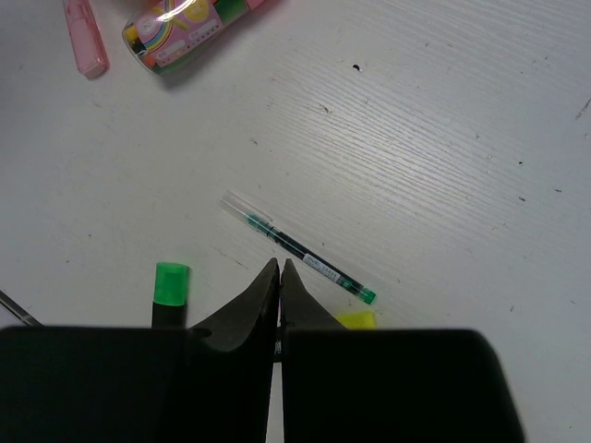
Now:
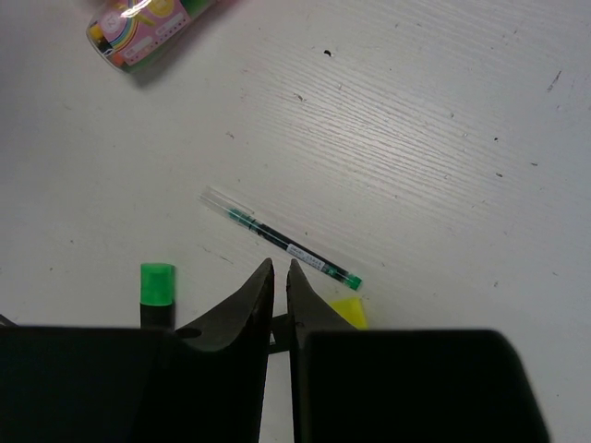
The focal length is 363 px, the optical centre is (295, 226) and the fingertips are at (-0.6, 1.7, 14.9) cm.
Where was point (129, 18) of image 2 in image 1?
[165, 22]
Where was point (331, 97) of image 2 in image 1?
[357, 111]
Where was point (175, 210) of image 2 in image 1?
[195, 212]
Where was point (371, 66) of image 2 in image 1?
[399, 83]
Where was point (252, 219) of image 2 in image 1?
[270, 226]
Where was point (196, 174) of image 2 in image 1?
[217, 178]
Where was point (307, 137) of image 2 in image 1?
[330, 148]
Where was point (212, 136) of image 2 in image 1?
[236, 141]
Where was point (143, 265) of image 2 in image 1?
[159, 264]
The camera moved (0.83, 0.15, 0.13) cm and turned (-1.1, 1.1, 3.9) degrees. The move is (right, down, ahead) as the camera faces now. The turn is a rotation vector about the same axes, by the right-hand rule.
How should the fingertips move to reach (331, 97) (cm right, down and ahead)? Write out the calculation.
Match in image 1: (357, 111)
Lens distortion: small
With the camera's turn undone = (357, 111) rotated by (1.1, -1.1, -3.9) degrees = (342, 100)
Shift in x = 342 − 331 = 11 px
Pixels from centre = 342 − 295 = 47 px
Depth = (focal length × move right − pixels from centre × move ahead) / shift = (363 × 0.83 − 47 × 0.13) / 11 = (301.29 − 6.11) / 11 = 295.18 / 11 = 26.8 cm
Right of the camera = (x − centre x) × depth / focal length = (331 − 295) × 26.8 / 363 = 2.7 cm
Down from the camera = (y − centre y) × depth / focal length = (97 − 226) × 26.8 / 363 = -9.5 cm
From the fingertips = (right, down, depth) − fingertips = (2.7, -9.5, 26.8) − (-0.6, 1.7, 14.9) = (3.3, -11.2, 11.9) cm
Between the fingers? no
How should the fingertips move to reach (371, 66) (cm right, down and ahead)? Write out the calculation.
Match in image 1: (399, 83)
Lens distortion: small
With the camera's turn undone = (399, 83) rotated by (1.1, -1.1, -3.9) degrees = (382, 69)
Shift in x = 382 − 371 = 11 px
Pixels from centre = 382 − 295 = 87 px
Depth = (focal length × move right − pixels from centre × move ahead) / shift = (363 × 0.83 − 87 × 0.13) / 11 = (301.29 − 11.31) / 11 = 289.98 / 11 = 26.4 cm
Right of the camera ≈ 5.6 cm
Down from the camera ≈ -11.8 cm
From the fingertips = (right, down, depth) − fingertips = (5.6, -11.8, 26.4) − (-0.6, 1.7, 14.9) = (6.2, -13.5, 11.5) cm
Between the fingers? no
